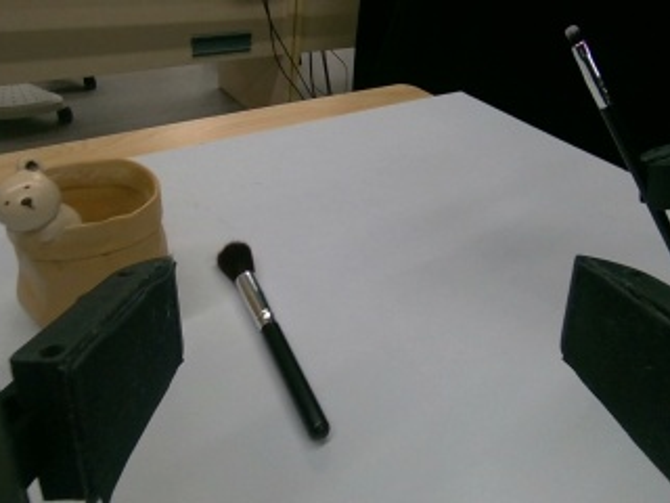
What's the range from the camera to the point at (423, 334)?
about 29.2 centimetres

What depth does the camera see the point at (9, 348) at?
about 24.6 centimetres

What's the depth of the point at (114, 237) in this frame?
about 22.7 centimetres

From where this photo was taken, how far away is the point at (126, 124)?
about 174.4 centimetres

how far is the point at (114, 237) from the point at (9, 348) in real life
about 9.3 centimetres

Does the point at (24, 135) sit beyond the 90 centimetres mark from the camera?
yep

